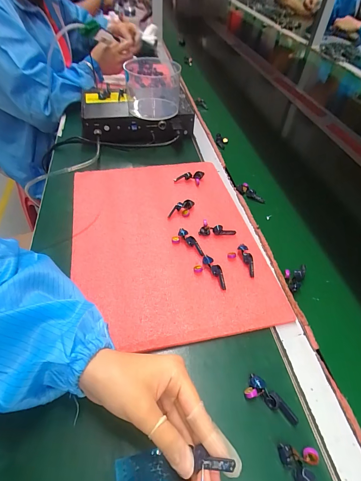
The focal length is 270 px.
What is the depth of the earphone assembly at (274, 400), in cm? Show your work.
Edges: (244, 390), (298, 421)
Actual size ~ 6.2 cm
Apparent size = sqrt((298 - 244)**2 + (421 - 390)**2) = 62 px
Depth = focal length * actual size / apparent size = 270 * 6.2 / 62 = 27.0 cm
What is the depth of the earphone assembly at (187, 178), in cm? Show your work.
Edges: (174, 179), (199, 182)
Actual size ~ 4.7 cm
Apparent size = sqrt((199 - 174)**2 + (182 - 179)**2) = 25 px
Depth = focal length * actual size / apparent size = 270 * 4.7 / 25 = 50.8 cm
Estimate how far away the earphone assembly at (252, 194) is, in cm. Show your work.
Edges: (240, 184), (263, 204)
Actual size ~ 5.5 cm
Apparent size = sqrt((263 - 240)**2 + (204 - 184)**2) = 30 px
Depth = focal length * actual size / apparent size = 270 * 5.5 / 30 = 49.5 cm
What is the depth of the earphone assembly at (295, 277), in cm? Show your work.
Edges: (303, 264), (293, 294)
Actual size ~ 4.3 cm
Apparent size = sqrt((303 - 293)**2 + (294 - 264)**2) = 32 px
Depth = focal length * actual size / apparent size = 270 * 4.3 / 32 = 36.3 cm
